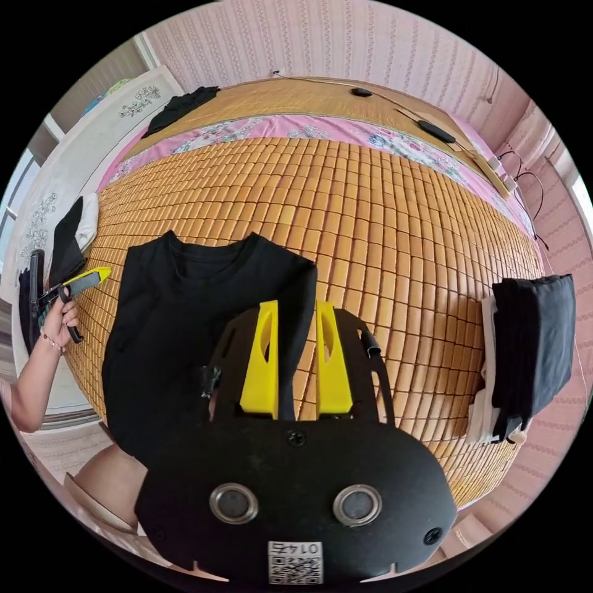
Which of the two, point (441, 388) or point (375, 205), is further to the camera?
point (375, 205)

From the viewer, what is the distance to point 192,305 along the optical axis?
10.36 inches

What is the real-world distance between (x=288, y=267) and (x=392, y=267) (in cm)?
16.7

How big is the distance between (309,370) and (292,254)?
174 millimetres

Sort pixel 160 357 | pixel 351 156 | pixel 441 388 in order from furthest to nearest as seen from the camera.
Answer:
pixel 351 156 → pixel 160 357 → pixel 441 388

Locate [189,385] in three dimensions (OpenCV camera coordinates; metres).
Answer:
(-0.184, 0.137, 0.241)

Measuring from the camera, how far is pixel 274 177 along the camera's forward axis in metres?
0.310

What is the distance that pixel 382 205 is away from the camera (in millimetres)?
278

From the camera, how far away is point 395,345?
0.758 feet

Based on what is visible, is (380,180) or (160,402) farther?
(380,180)

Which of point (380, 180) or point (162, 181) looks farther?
point (162, 181)

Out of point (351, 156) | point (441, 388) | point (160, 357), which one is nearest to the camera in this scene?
point (441, 388)

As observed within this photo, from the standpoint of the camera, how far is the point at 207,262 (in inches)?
10.74

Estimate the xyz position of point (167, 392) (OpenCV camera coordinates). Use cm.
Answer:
(-23.8, 16.0, 24.0)

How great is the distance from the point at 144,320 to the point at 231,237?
237mm

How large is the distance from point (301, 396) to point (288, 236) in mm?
248

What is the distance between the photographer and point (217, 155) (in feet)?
1.154

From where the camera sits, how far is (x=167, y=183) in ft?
1.168

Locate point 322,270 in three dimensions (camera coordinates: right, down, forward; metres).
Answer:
(0.036, -0.051, 0.261)

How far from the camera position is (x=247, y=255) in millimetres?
264

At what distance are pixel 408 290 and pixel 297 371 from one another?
21.3 cm

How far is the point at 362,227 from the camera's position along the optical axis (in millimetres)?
272

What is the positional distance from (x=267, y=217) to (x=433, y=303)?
322 mm
